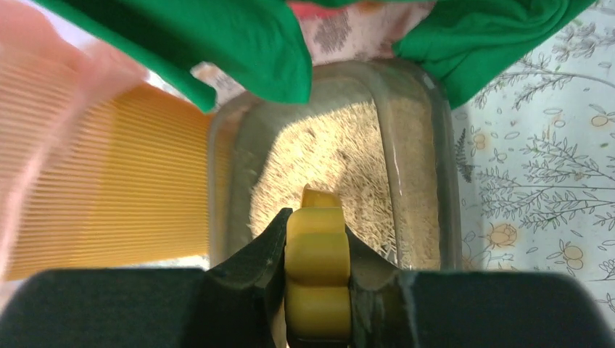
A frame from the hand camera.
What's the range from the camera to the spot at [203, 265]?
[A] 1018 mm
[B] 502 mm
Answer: B
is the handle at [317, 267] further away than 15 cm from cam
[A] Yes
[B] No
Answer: B
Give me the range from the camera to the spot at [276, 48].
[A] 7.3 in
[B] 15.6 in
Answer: A
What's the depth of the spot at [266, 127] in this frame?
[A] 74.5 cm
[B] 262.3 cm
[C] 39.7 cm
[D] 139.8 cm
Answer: C
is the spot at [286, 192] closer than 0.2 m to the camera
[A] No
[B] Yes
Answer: A
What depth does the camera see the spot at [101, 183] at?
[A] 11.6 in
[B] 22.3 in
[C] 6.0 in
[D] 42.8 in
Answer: A
